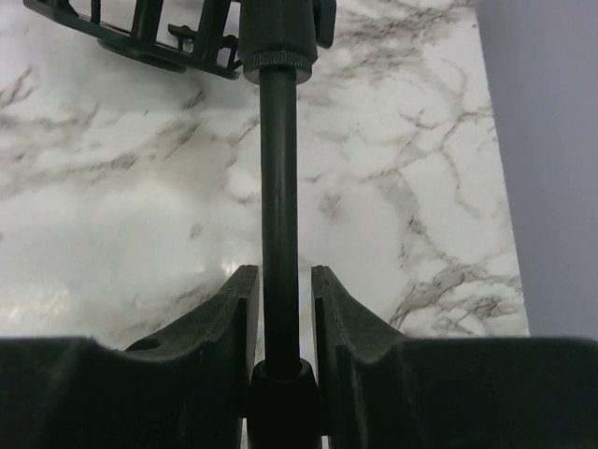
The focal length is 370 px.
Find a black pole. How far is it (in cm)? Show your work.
Location: (277, 79)
Opposite edges: (277, 67), (282, 379)
Size in the image = √((282 - 277)² + (379 - 67)²) = 312 px
Real size ≈ 9.1 cm
Depth = focal length × real size / size in the image = 370 × 9.1 / 312 = 10.8 cm
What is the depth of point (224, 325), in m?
0.085
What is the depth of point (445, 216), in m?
0.246
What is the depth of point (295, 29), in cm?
10.4
